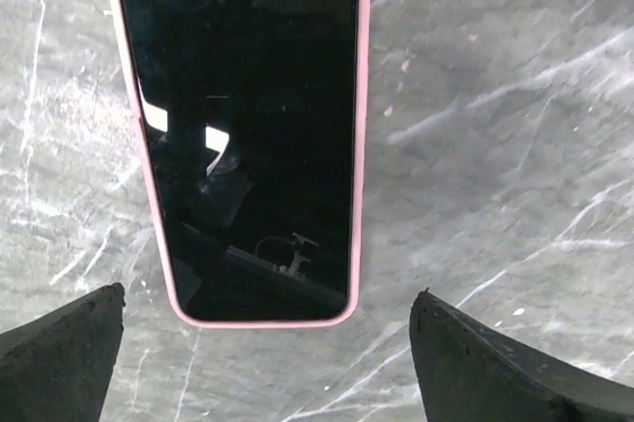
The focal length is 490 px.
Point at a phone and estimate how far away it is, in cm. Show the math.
Pixel: (248, 135)
Edge pixels: (137, 146), (363, 146)
Size in pixels = 363 - 137 = 226 px
Real size ~ 7.7 cm
Distance = focal length * real size / size in pixels = 490 * 7.7 / 226 = 16.7 cm
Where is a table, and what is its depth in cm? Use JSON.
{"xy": [591, 135], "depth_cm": 17.4}
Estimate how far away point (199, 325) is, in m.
0.207
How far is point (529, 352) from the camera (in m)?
0.096
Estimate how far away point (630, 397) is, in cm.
7.4
